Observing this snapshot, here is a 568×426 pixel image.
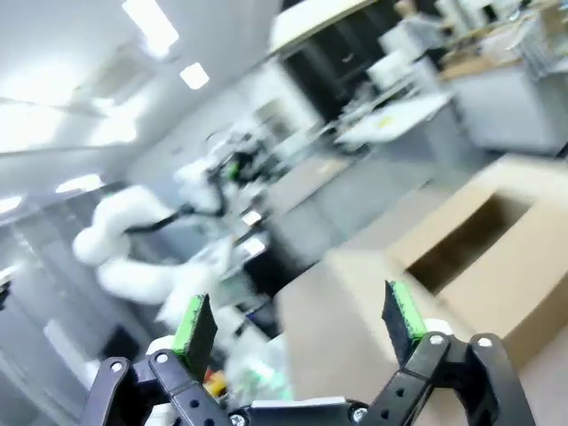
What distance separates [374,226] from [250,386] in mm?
607

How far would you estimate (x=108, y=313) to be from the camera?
3184 mm

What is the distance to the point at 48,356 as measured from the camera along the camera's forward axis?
204.9 centimetres

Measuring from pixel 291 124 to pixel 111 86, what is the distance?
2.67 metres

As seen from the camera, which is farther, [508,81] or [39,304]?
[39,304]

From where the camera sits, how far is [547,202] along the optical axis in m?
0.37

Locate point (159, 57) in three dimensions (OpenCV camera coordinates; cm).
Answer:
(-114.8, -149.7, 257.3)

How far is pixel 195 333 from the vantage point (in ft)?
0.38

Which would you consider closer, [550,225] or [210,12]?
[550,225]

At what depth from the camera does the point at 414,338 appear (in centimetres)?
10.0

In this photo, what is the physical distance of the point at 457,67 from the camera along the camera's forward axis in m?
2.15

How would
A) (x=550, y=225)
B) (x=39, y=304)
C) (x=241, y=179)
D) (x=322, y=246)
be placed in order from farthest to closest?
(x=322, y=246), (x=39, y=304), (x=241, y=179), (x=550, y=225)

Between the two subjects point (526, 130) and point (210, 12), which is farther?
point (210, 12)

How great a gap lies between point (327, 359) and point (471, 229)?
0.42 m

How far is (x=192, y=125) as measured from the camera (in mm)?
4412

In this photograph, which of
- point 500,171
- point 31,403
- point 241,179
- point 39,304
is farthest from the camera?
point 39,304

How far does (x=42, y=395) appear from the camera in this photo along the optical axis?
5.522ft

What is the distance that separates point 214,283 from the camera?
925mm

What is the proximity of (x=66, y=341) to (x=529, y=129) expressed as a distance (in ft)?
9.63

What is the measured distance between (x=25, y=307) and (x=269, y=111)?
3889 mm

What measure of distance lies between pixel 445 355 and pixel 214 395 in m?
1.03

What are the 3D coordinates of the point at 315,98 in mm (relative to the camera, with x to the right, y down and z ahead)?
(447, -1737, 4386)

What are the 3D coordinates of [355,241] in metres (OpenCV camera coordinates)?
(0.219, 0.067, 0.979)
